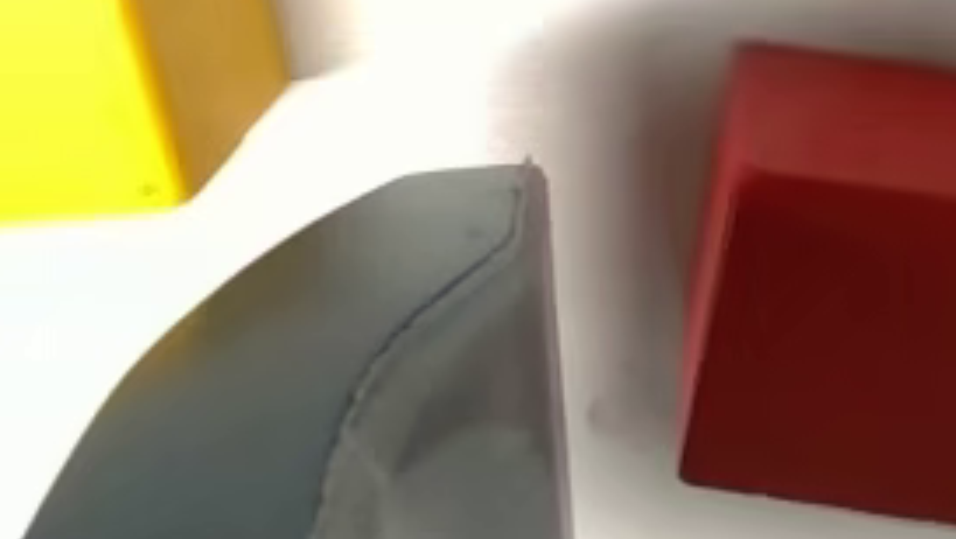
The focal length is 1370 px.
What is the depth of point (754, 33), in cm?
16.9
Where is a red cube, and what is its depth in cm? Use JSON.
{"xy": [912, 250], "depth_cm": 13.6}
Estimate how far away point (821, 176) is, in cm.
13.4
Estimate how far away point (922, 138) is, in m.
0.15
